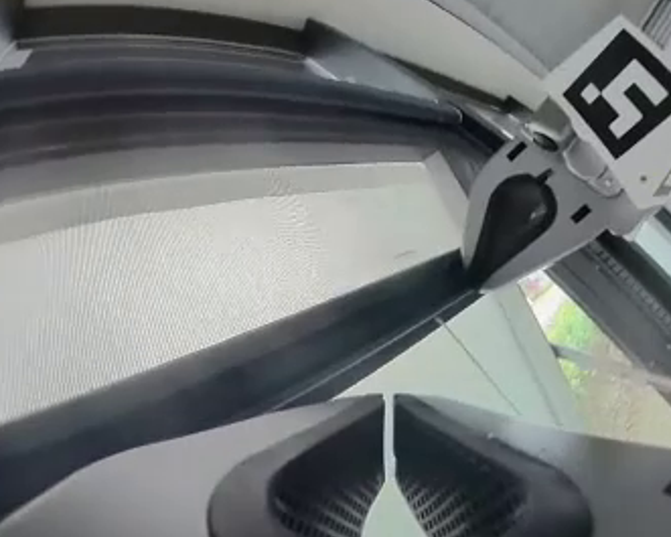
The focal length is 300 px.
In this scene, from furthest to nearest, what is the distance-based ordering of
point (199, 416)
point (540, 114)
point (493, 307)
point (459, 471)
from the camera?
1. point (493, 307)
2. point (540, 114)
3. point (199, 416)
4. point (459, 471)

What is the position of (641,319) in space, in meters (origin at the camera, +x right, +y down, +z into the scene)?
(0.494, 0.094, 0.352)

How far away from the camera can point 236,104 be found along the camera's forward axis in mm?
302

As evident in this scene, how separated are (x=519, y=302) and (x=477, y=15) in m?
1.723

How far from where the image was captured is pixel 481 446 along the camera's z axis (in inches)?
2.64

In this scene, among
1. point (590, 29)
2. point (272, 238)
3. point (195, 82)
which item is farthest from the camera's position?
point (590, 29)

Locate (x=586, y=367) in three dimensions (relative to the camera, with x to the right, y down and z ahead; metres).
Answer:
(0.461, 0.198, 0.446)

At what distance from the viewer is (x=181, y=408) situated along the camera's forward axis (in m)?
0.115

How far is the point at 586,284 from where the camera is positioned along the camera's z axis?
1.409 feet

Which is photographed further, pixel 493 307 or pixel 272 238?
pixel 493 307

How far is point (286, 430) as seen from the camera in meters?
0.081

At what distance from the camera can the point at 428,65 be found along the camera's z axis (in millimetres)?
1333

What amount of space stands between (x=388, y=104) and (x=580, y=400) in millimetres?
669

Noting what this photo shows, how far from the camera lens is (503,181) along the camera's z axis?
19.1 centimetres

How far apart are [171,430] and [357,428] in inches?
3.07

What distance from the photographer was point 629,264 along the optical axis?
1.188 feet

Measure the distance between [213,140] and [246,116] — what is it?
0.045 metres

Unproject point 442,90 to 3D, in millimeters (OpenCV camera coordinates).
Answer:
(561, -978, 1439)

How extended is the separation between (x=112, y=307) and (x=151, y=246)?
2.95 inches

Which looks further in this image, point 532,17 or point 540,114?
point 532,17

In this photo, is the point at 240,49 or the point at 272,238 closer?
the point at 272,238

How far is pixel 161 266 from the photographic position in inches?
12.35

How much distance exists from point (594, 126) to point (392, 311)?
0.499ft
